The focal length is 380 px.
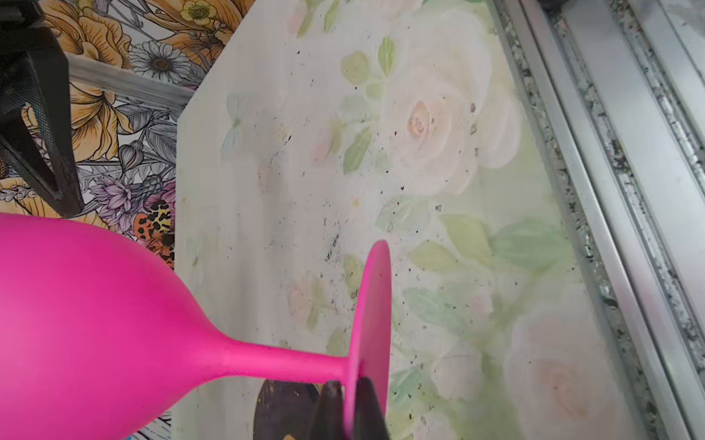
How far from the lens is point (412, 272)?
30.8 cm

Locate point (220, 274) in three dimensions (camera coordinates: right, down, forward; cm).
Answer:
(-20.1, 7.5, 58.6)

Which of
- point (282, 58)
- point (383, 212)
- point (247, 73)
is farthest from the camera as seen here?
point (247, 73)

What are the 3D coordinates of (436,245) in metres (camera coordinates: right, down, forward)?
(0.063, 0.017, 0.293)

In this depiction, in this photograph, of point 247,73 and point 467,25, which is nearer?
point 467,25

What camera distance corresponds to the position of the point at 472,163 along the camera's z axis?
0.901 feet

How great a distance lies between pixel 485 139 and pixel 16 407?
265 millimetres

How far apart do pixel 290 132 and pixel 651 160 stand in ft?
1.20

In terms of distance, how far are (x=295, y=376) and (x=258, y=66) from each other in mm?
528

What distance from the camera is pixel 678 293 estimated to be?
18.8 cm

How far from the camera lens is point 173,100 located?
0.86 m

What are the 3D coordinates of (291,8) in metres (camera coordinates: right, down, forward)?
(-0.083, -0.269, 0.493)

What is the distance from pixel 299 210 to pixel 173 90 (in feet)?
1.99

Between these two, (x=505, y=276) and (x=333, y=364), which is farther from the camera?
(x=505, y=276)

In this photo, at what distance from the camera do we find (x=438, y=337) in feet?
0.94

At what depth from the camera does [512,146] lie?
0.829 ft

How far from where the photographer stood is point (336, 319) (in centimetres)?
37.2

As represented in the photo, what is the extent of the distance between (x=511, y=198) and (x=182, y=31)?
0.72m

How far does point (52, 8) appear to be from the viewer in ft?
2.05

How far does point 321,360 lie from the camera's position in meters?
0.11

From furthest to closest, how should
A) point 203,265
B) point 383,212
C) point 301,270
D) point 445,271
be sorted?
point 203,265, point 301,270, point 383,212, point 445,271

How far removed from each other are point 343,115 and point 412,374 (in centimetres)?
23.8

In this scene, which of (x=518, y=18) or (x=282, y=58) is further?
(x=282, y=58)
